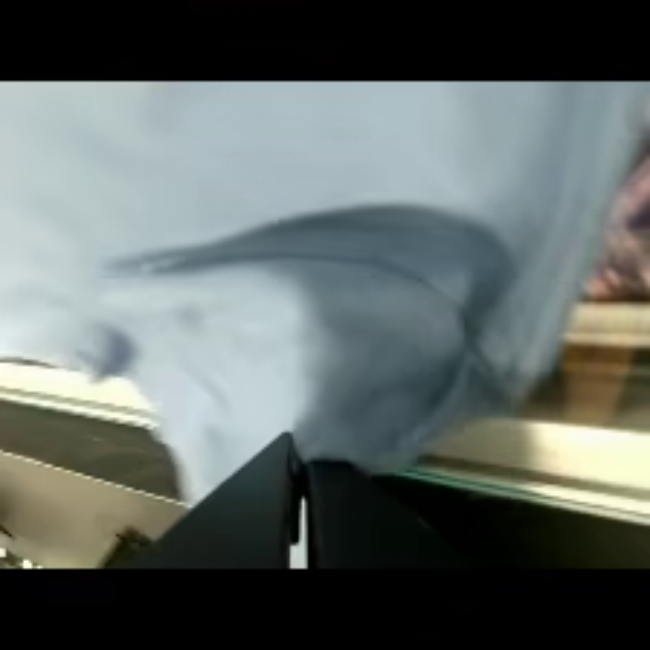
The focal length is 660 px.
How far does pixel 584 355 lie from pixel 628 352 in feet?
0.036

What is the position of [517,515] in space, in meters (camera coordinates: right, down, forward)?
(0.085, 0.056, 0.241)

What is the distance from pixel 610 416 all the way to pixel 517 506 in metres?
0.060

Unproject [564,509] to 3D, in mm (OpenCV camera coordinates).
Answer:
(97, 51, 229)

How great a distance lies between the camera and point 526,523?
9.60 inches

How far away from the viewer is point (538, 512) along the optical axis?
0.776ft

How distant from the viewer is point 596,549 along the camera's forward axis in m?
0.235

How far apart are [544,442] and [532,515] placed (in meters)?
0.038

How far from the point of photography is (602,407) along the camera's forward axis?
0.193 metres

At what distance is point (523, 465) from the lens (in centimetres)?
22.6

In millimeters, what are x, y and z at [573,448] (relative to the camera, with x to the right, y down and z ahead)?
(91, 27, 210)

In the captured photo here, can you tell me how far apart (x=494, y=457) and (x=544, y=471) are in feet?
0.054

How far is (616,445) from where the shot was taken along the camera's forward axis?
0.201 m

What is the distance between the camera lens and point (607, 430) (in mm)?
197

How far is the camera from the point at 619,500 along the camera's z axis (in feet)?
0.701

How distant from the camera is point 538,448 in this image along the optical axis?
0.710 feet
